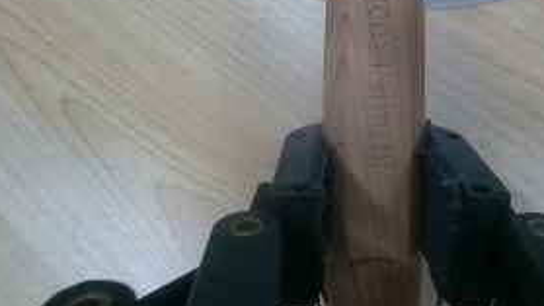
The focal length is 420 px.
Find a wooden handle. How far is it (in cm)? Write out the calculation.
Position in the image: (373, 53)
Endpoints: (324, 117), (424, 117)
Span in the image = 424 - 324 = 100 px
Actual span ≈ 2.3 cm
Depth = focal length * actual span / span in the image = 420 * 2.3 / 100 = 9.7 cm
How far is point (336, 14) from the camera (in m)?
0.096
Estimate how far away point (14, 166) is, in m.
0.170
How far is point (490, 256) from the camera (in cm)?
7.7
